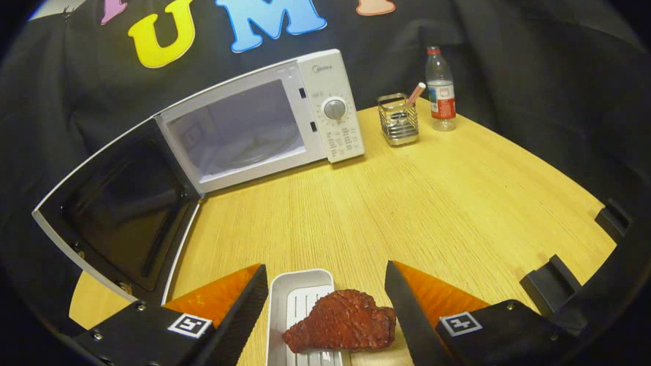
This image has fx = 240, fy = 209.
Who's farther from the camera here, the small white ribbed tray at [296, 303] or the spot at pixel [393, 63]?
The spot at pixel [393, 63], by depth.
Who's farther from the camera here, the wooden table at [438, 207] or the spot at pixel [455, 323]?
The wooden table at [438, 207], by depth.
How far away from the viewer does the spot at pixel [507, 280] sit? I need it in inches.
Roughly 7.0 in.
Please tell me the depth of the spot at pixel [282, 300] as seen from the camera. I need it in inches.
That's 9.0 in.
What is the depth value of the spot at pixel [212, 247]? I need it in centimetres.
It's 36.2 cm away.
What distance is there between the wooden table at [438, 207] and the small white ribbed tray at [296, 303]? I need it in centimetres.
Approximately 23.0 cm.
